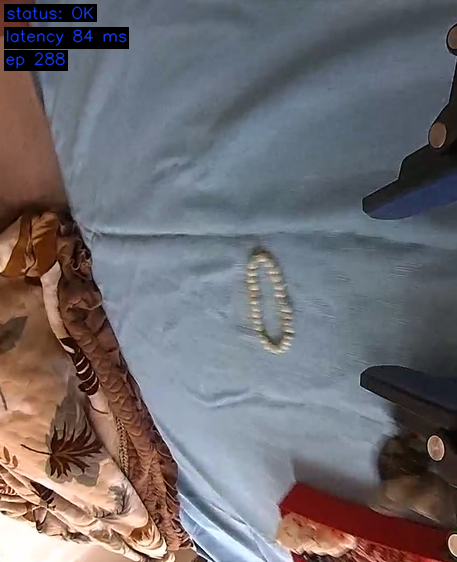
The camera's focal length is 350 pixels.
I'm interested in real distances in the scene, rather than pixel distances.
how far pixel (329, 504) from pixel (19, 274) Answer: Straight line: 43.9cm.
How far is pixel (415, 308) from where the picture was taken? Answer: The camera is 17.5cm from pixel (415, 308).
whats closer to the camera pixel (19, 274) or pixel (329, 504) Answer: The closer one is pixel (329, 504).
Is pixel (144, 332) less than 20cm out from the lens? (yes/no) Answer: no
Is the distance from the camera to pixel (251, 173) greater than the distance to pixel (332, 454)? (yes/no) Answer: no
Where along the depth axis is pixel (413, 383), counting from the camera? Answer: Approximately 8.3cm.
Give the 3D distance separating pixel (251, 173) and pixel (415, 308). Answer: Roughly 12.8cm.
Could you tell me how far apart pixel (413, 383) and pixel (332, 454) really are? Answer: Just about 22.8cm.
